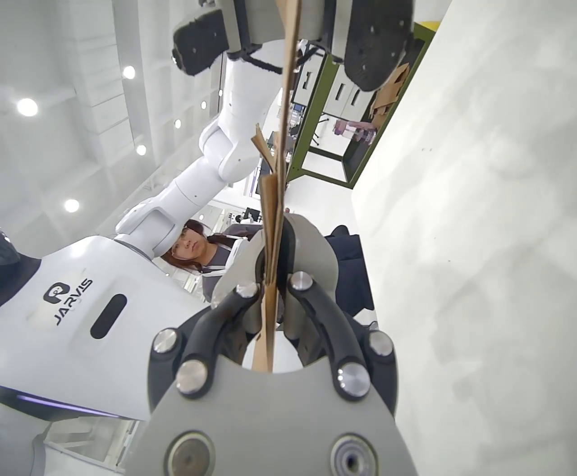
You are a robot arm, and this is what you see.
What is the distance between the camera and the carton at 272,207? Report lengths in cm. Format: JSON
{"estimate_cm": 9.4}
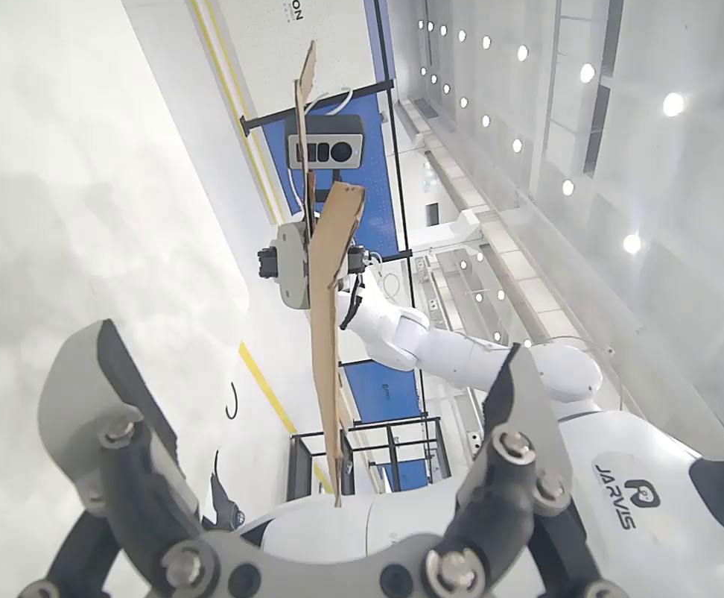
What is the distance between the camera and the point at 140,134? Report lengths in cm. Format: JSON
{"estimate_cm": 44.7}
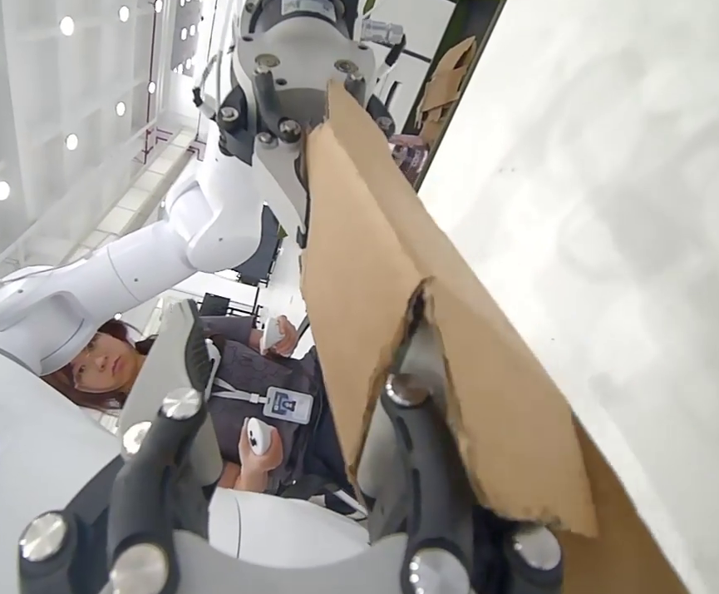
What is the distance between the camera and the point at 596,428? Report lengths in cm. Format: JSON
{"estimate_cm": 28.6}
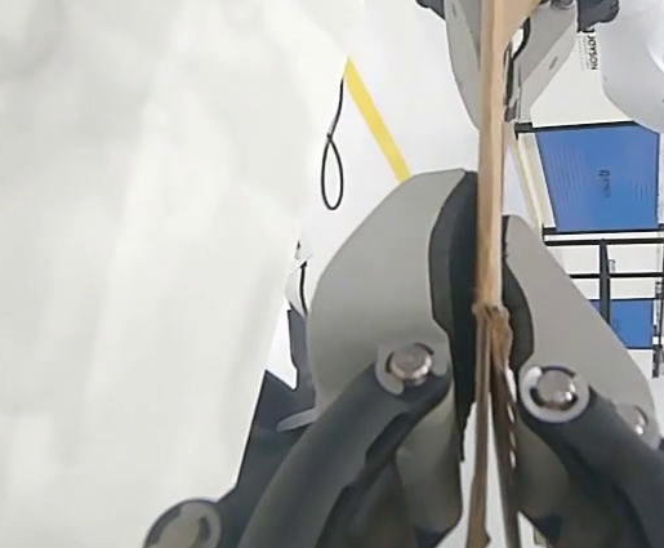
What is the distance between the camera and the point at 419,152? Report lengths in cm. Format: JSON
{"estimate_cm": 253.5}
